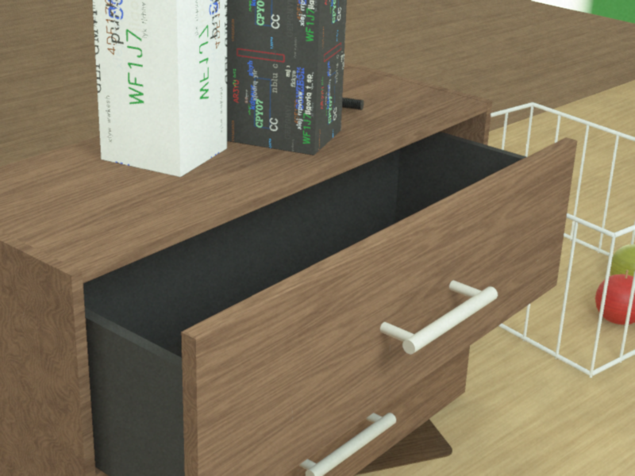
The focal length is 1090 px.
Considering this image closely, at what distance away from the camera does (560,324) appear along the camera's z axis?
1.203m

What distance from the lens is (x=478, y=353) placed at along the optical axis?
48.30 inches

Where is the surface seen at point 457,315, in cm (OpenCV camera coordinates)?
(10.4, 5.7, 80.2)

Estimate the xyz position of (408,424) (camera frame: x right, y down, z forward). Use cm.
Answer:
(8.8, 18.2, 105.5)

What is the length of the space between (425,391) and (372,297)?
1.058 feet

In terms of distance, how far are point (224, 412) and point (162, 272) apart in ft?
0.707

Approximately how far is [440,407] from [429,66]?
374.3 cm

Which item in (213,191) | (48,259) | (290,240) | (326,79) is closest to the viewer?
(48,259)

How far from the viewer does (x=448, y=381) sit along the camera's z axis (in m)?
1.096

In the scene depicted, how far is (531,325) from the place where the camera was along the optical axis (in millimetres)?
1288

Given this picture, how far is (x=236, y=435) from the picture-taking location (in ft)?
2.259

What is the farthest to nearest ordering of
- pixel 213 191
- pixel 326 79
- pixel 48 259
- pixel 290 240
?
pixel 290 240 > pixel 326 79 > pixel 213 191 > pixel 48 259

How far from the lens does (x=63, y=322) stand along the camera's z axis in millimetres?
691

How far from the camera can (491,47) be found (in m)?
5.028

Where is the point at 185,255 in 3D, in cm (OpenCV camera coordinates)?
(-10.6, 1.4, 87.5)

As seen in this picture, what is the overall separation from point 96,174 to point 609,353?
0.676m

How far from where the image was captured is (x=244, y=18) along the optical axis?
844mm

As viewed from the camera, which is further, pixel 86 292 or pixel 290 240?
pixel 290 240

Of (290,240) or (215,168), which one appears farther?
(290,240)

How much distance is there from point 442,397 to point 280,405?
409mm

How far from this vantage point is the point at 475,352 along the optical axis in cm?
122.8

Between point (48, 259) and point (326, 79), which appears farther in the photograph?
point (326, 79)

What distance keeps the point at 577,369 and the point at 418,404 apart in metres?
0.236
